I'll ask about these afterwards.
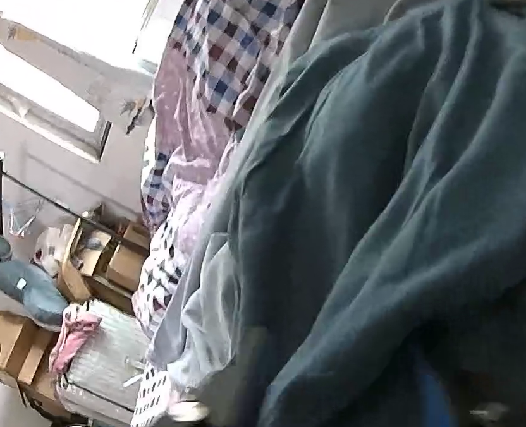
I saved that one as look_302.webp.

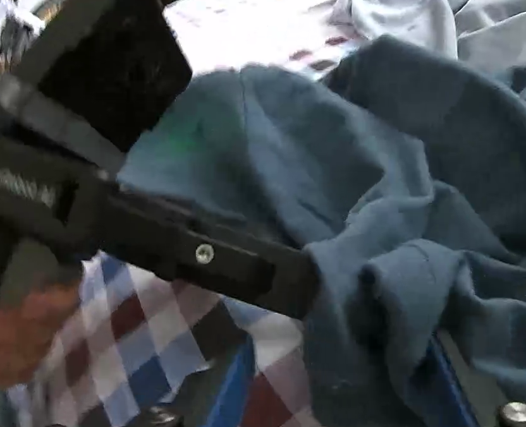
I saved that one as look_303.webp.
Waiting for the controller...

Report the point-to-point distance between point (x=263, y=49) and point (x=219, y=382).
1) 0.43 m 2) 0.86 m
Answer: 1
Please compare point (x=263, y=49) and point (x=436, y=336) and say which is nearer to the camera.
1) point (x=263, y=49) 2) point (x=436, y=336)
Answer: 2
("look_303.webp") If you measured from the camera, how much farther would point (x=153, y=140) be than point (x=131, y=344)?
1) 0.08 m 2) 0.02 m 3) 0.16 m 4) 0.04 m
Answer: 4
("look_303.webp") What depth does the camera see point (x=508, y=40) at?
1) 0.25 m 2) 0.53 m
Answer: 1
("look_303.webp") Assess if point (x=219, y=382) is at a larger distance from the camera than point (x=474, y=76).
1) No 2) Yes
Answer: 1
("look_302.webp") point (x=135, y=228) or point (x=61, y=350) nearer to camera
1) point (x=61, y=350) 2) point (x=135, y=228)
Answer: 1
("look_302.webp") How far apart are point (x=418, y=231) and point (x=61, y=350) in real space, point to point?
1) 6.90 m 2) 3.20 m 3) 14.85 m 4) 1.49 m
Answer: 4
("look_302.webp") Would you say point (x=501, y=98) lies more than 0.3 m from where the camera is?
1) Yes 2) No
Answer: 2
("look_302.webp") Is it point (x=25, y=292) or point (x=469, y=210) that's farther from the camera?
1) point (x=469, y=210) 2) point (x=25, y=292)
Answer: 2
